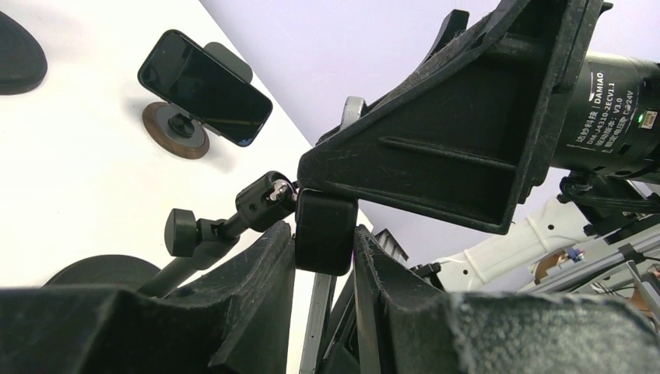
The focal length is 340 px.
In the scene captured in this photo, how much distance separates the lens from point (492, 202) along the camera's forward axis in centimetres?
12.3

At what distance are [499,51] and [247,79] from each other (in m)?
0.37

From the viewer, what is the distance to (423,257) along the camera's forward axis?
0.83 m

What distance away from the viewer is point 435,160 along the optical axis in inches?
5.01

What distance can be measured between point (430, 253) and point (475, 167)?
745 mm

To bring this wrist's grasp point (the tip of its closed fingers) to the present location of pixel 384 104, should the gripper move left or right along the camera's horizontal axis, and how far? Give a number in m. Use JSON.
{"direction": "right", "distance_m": 0.024}

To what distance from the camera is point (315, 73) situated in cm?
78.6

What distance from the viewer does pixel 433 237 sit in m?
0.81

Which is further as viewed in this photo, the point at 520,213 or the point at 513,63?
the point at 520,213

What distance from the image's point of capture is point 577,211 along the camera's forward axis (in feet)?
1.34

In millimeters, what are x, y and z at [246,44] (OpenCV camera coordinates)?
(-215, -356, 816)

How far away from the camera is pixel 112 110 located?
0.39 meters

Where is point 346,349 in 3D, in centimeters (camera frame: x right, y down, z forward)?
(1.7, 22.3, 47.3)

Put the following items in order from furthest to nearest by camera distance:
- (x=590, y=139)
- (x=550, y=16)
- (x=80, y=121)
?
1. (x=80, y=121)
2. (x=590, y=139)
3. (x=550, y=16)

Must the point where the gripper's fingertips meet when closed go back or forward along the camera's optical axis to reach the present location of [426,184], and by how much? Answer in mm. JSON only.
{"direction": "back", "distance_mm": 20}

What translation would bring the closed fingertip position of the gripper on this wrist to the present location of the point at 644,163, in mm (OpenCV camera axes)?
(146, -29, 3)

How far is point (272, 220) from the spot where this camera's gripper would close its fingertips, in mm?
46

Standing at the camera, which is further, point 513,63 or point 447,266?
point 447,266

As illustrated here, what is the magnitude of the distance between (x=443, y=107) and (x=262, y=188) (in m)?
0.10

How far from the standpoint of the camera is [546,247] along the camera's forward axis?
1.386ft

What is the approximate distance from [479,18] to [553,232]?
460 mm

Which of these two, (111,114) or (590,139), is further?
(111,114)

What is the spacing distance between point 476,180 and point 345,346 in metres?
0.41

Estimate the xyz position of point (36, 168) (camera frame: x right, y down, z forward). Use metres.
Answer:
(-0.259, -0.019, 0.290)

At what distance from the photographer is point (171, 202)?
38.3cm

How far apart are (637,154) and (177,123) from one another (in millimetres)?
462

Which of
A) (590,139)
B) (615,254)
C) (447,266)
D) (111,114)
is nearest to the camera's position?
(590,139)
